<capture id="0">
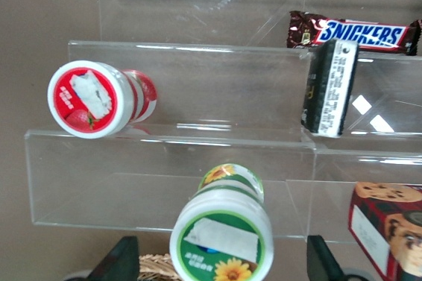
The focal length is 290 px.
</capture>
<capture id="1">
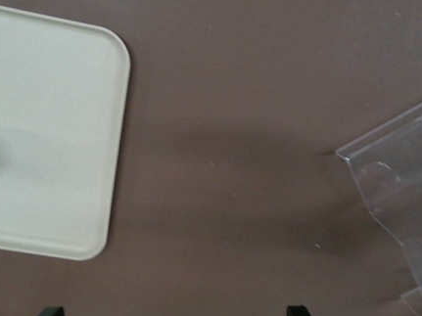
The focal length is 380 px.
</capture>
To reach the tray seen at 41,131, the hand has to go left.
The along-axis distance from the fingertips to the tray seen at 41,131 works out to 26.8 centimetres.
